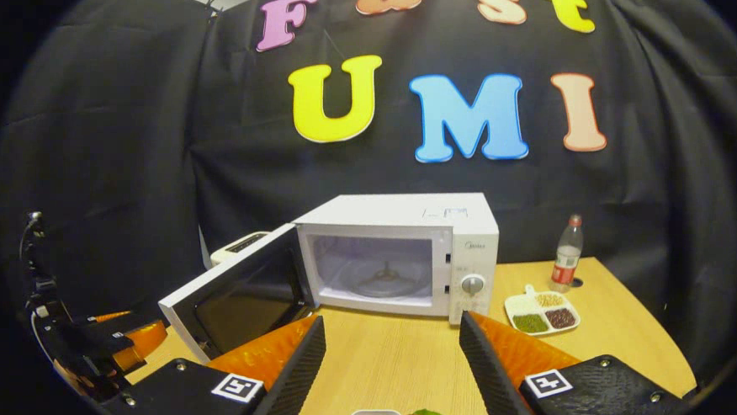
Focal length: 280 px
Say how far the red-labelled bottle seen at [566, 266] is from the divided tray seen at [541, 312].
Approx. 0.153 metres.
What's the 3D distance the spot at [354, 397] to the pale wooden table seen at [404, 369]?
Approx. 0.102 metres.
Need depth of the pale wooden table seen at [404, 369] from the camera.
Approx. 0.370 metres.
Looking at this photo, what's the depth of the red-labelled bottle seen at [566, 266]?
Approx. 0.504 metres.
